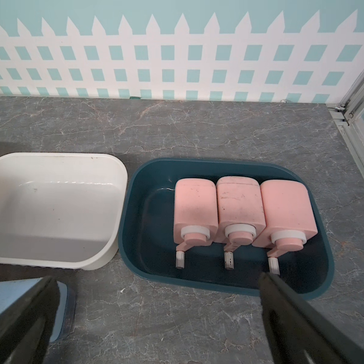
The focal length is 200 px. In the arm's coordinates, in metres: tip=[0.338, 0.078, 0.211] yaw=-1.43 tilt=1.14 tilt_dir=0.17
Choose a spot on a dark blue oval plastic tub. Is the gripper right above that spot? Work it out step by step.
Dark blue oval plastic tub: at (144, 202)
Going straight down, the gripper lands at: (169, 328)
Gap right in the image ≈ -0.036 m
Gap up in the image ≈ 0.161 m
Image right, in the arm's axes = (cos(yaw), sin(yaw)) = (cos(-1.43), sin(-1.43)) = (0.140, -0.990)
Image up, in the arm's axes = (-sin(yaw), cos(yaw)) = (0.990, 0.140)
Move = gap right × image right + gap up × image up = -0.036 × (0.140, -0.990) + 0.161 × (0.990, 0.140) = (0.154, 0.058) m
New position = tip + move = (0.338, 0.078) + (0.154, 0.058) = (0.492, 0.136) m
Length of the move = √(0.154² + 0.058²) = 0.165 m
Lined up (within 0.02 m)? 0.165 ≥ 0.02, so no
